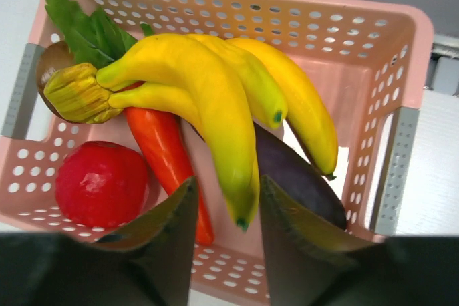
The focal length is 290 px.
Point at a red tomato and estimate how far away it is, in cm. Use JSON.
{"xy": [101, 183], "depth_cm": 22.9}
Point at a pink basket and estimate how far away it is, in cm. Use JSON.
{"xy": [349, 13], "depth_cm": 19.6}
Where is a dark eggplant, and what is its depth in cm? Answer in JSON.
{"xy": [296, 176], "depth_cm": 21.8}
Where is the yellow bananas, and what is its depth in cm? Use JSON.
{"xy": [215, 99], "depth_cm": 16.3}
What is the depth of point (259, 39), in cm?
26.0
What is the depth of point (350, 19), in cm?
20.1
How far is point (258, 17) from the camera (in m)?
0.229
